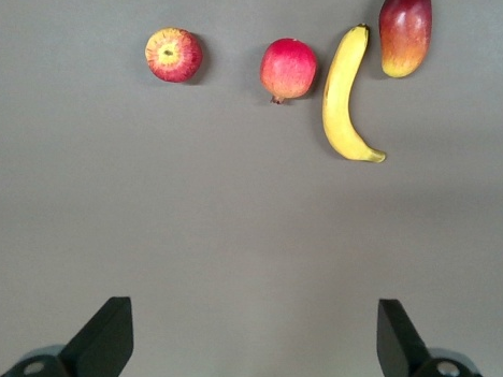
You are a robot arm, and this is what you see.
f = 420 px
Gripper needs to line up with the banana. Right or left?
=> Right
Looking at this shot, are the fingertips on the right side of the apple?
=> Yes
